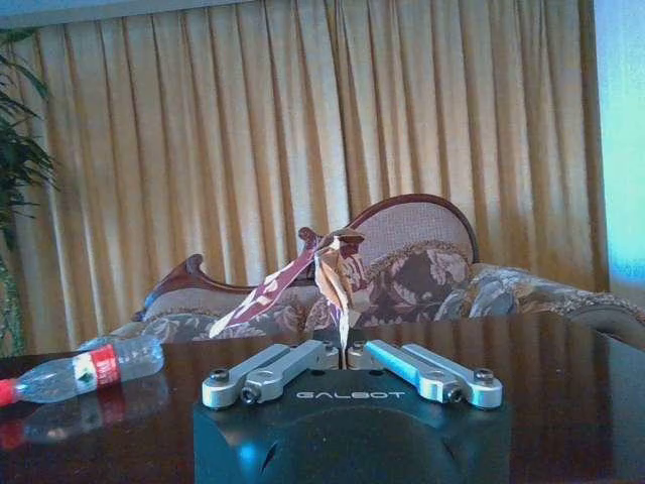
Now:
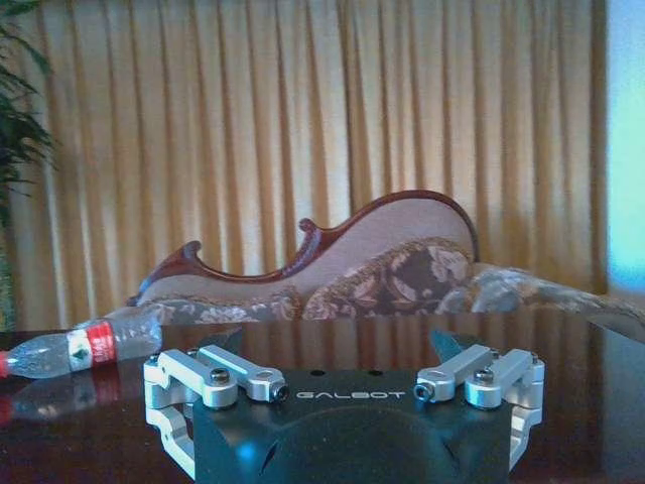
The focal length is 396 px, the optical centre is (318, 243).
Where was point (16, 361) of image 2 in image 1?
[25, 387]
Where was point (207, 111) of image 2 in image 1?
[203, 125]
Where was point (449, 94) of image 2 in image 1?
[442, 96]
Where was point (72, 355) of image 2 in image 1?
[78, 379]
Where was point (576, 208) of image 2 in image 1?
[575, 203]
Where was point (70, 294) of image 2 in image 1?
[77, 312]
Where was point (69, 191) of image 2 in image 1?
[72, 210]
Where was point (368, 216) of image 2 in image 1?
[366, 222]
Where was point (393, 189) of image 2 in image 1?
[390, 193]
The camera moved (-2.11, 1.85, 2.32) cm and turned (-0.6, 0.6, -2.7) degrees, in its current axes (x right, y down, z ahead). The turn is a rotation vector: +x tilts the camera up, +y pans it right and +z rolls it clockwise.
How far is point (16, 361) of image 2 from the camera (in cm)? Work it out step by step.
In image 1: (25, 387)
Lens distortion: small
Without the rotation = (25, 387) rotated by (0.6, -0.6, 2.7) degrees = (13, 369)
Parallax in y = 369 - 361 = 8 px, too small to triangulate
Depth by eye ≈ 49.4 cm
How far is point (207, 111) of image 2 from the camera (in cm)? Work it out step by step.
In image 1: (203, 125)
Lens distortion: small
Without the rotation = (203, 125) rotated by (0.6, -0.6, 2.7) degrees = (204, 115)
Parallax in y = 115 - 111 = 4 px, too small to triangulate
Depth by eye ≈ 238.5 cm
